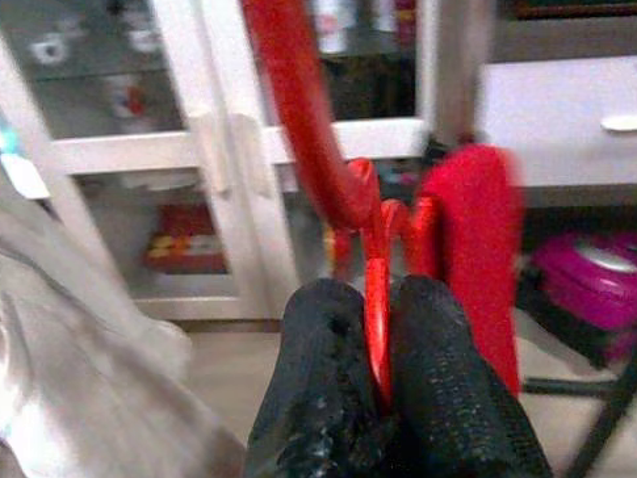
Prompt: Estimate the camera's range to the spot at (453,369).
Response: 64 millimeters

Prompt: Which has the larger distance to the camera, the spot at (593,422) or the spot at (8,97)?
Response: The spot at (8,97)

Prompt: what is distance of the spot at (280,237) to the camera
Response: 957 millimeters

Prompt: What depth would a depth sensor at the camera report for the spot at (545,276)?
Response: 990 millimeters

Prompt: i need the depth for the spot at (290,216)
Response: 958 millimeters

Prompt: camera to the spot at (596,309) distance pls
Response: 910 millimeters

